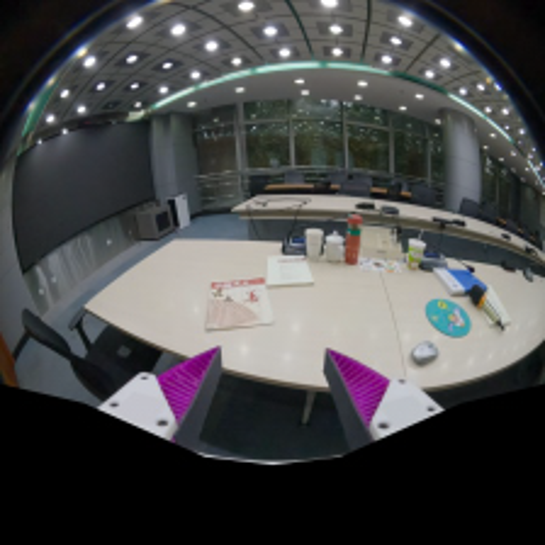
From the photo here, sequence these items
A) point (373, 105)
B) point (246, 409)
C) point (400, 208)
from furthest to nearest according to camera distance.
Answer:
point (373, 105)
point (400, 208)
point (246, 409)

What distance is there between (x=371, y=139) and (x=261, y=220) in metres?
4.304

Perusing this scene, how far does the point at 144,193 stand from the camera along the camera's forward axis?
3.790 m

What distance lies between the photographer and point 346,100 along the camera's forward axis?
11.983ft

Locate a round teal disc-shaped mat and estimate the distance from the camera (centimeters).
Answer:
(448, 317), 54.6 centimeters

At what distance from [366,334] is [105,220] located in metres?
4.281

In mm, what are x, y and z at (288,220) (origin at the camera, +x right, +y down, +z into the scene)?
(172, -578, 2335)

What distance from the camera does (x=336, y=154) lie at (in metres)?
4.642

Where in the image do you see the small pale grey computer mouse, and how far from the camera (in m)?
[424,354], 0.420 m

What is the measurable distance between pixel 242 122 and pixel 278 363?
566.0 cm

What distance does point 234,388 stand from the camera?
1.203m

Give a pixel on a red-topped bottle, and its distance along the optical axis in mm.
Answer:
[351,239], 893 mm

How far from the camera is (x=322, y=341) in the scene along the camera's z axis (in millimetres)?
555

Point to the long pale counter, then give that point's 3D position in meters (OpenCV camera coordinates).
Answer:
[171,298], at (-0.406, 0.105, 0.782)

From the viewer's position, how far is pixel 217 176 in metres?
5.202

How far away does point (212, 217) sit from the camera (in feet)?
16.536

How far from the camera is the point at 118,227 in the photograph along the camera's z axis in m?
3.329

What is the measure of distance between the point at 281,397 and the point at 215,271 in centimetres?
85.0

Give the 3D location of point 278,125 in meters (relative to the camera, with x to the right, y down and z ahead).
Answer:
(0.144, -3.711, 4.460)

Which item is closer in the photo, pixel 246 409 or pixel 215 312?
pixel 215 312

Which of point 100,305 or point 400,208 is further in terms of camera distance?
point 400,208
